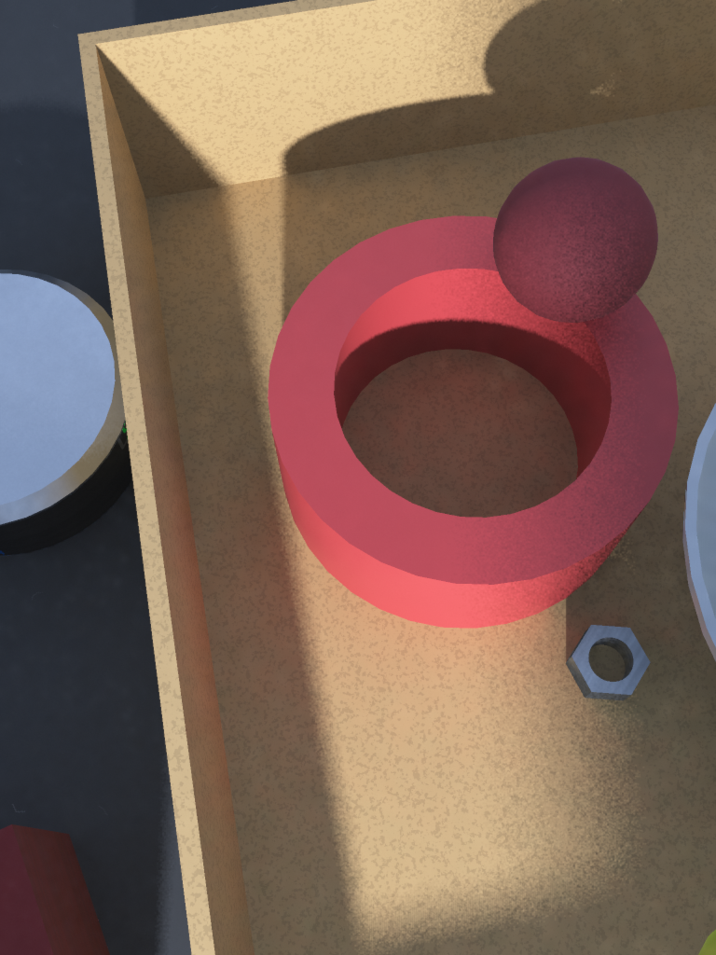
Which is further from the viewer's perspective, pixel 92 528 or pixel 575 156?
pixel 575 156

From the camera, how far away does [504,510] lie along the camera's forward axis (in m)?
0.319

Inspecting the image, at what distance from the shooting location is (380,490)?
0.270m

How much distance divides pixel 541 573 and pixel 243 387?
0.124 metres

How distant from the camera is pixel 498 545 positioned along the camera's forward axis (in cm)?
26.5

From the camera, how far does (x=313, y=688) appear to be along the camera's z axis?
29.9cm

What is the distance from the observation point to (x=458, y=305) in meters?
0.314

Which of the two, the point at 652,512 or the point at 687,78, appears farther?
the point at 687,78

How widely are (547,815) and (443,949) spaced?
1.79 inches

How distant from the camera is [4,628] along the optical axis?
310 millimetres

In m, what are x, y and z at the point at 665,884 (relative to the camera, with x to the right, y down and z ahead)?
(0.083, 0.111, 0.279)

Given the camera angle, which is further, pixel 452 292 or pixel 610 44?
pixel 610 44

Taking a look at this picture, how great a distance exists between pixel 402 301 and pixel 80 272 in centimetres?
12.3

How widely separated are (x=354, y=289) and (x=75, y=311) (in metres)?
0.086

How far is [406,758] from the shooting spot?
0.957 ft

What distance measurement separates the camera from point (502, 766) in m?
0.291

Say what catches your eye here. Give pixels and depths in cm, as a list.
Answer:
- nut (626, 651): 29.6 cm

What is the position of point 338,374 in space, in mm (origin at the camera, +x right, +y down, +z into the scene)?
(-5, -29, 293)
